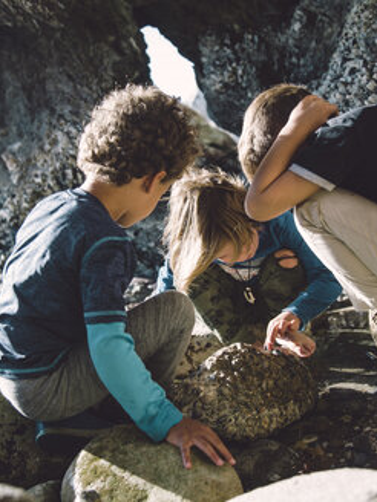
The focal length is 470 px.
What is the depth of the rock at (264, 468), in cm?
209.2
